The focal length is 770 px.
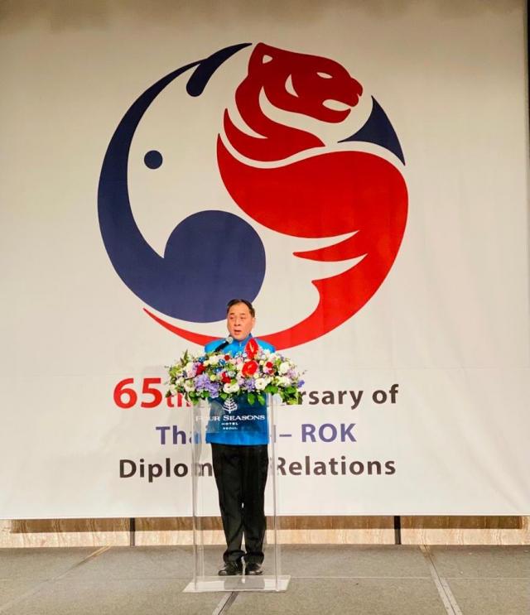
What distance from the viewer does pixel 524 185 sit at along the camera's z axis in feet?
16.8

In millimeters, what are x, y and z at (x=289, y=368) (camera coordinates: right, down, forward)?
(129, 325, 4055)

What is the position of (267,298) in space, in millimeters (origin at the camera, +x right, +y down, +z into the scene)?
(20, -62, 5199)

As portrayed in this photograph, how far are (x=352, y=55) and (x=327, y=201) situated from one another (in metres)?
1.05

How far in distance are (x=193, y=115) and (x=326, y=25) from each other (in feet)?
3.70

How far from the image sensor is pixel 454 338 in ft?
16.6

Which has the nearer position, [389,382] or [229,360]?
[229,360]

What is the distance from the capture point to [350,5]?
5.36m

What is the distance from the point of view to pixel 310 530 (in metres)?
5.21

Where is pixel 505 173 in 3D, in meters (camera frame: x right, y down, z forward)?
(1.62, -0.90, 5.14)

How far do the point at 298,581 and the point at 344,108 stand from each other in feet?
10.2

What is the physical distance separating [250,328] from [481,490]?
6.18 ft

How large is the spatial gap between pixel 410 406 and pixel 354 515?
2.62 feet

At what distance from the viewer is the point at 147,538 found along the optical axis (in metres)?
5.31

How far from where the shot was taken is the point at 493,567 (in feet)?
14.6

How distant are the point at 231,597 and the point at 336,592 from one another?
0.54 metres

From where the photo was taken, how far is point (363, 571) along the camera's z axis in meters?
4.38

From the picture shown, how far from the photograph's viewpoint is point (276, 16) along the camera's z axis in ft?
17.8

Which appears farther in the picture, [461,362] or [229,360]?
[461,362]

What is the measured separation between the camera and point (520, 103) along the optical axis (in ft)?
17.1

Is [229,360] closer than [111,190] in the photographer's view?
Yes
